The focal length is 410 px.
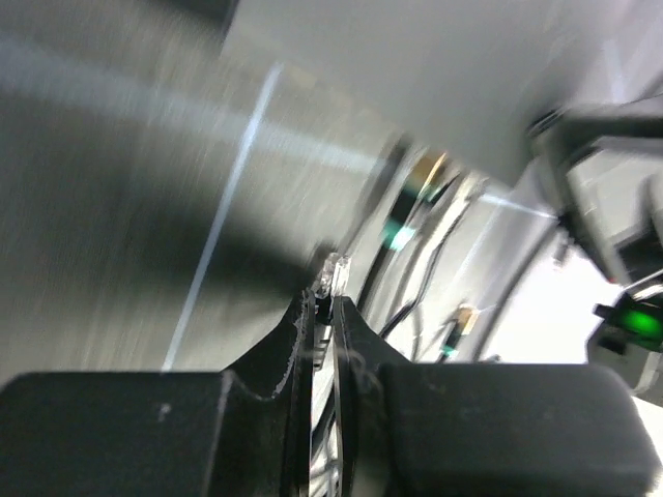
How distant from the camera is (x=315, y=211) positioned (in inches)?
5.23

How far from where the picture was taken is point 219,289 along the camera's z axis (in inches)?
4.78

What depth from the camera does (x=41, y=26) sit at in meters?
0.062

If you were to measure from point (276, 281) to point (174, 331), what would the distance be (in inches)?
1.43

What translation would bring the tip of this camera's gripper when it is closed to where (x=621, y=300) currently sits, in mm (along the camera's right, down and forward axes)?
(206, 17, 134)

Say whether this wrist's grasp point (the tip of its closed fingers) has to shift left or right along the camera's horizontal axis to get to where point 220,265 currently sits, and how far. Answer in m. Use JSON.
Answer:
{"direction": "left", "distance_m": 0.029}

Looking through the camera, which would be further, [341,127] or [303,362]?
[341,127]

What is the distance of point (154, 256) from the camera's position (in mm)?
99

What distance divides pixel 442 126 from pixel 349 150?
0.101 feet

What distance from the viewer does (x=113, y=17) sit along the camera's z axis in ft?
0.221

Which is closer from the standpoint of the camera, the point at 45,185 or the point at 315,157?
the point at 45,185

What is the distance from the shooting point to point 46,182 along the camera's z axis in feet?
0.242

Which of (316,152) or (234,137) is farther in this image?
(316,152)

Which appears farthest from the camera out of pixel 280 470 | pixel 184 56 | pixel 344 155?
pixel 344 155

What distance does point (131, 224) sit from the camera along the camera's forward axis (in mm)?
90

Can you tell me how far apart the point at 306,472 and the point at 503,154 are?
0.418 feet

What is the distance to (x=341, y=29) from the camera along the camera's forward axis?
2.74 inches

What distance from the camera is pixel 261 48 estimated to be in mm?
62

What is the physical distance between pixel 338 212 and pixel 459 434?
0.377ft

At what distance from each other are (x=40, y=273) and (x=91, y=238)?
0.46 inches

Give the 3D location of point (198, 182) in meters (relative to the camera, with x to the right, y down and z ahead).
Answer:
(-0.032, -0.016, 0.096)

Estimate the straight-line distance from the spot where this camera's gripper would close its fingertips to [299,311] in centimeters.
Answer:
3.0

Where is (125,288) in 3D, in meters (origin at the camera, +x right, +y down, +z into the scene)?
(-0.050, 0.009, 0.098)

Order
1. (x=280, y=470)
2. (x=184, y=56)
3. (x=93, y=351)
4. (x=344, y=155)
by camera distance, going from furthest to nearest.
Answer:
(x=344, y=155)
(x=93, y=351)
(x=184, y=56)
(x=280, y=470)

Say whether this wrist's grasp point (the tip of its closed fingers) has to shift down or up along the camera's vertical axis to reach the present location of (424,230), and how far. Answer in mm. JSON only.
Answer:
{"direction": "up", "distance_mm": 26}

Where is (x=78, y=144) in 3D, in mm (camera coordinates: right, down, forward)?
(-47, -20, 74)

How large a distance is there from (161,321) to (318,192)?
0.060 m
